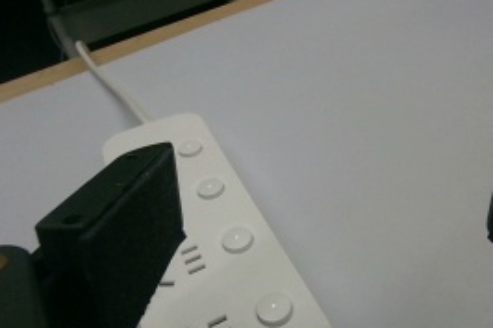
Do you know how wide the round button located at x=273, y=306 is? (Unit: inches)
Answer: About 0.6 inches, judging by the image.
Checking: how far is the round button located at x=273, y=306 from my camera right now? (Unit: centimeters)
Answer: It's 16.7 centimeters away.
